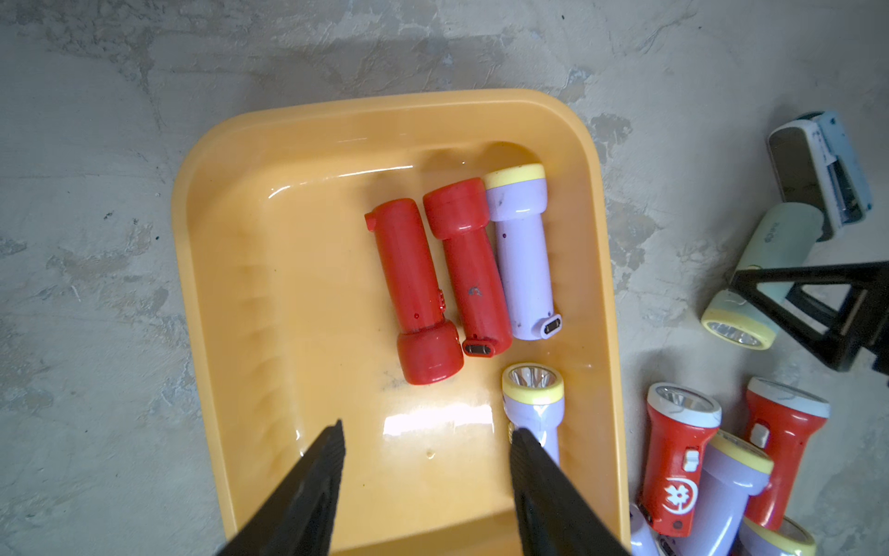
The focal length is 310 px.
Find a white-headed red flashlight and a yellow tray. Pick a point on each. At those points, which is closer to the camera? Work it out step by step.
White-headed red flashlight: at (683, 412), depth ≈ 25.6 cm
Yellow tray: at (282, 178), depth ≈ 22.9 cm
Compare the depths: 22.9 < 25.6
Answer: yellow tray
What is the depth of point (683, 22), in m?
0.263
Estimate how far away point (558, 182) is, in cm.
21.9
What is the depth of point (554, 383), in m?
0.234
